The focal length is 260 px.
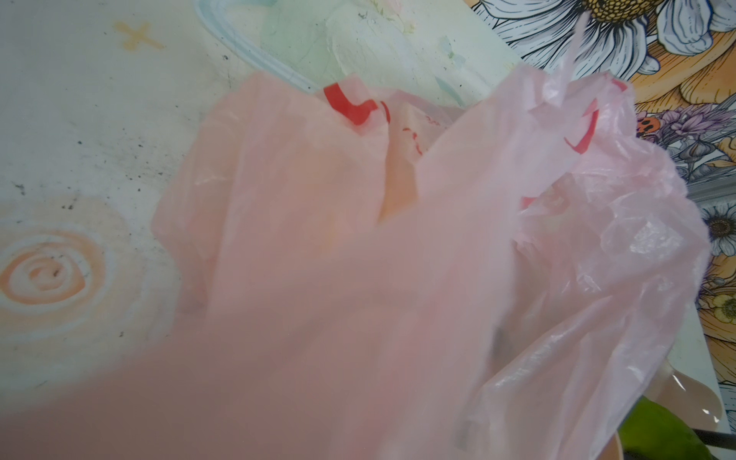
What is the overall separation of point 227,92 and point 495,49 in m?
0.406

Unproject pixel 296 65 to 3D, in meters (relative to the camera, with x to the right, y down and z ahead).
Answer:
(-0.050, -0.116, 0.207)

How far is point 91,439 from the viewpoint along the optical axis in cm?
10.5

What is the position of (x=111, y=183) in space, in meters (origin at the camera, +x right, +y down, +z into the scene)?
(-0.126, -0.018, 0.132)

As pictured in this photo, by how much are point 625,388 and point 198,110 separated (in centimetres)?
31.9

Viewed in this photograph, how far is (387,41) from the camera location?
0.272m

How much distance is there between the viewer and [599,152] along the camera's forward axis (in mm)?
185

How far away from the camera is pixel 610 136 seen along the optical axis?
18.1 cm

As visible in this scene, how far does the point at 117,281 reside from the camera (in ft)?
0.403

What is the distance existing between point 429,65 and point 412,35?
1.46 inches

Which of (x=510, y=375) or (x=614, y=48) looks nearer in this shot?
(x=510, y=375)

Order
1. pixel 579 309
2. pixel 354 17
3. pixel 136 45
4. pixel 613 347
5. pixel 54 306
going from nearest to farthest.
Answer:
pixel 54 306 → pixel 136 45 → pixel 613 347 → pixel 579 309 → pixel 354 17

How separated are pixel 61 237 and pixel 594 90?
0.995ft

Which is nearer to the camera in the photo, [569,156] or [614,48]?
[569,156]

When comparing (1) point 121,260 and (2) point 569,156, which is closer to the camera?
(1) point 121,260

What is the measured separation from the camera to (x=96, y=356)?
0.372 feet

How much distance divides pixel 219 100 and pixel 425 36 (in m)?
0.260

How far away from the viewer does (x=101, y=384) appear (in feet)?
0.367

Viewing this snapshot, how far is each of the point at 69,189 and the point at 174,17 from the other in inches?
4.81

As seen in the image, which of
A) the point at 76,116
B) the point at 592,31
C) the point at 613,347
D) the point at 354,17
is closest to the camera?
the point at 76,116

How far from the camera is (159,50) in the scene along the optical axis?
16.0 centimetres

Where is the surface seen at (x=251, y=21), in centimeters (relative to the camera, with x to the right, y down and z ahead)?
(-8.2, -14.3, 19.8)

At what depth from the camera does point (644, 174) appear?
180 millimetres
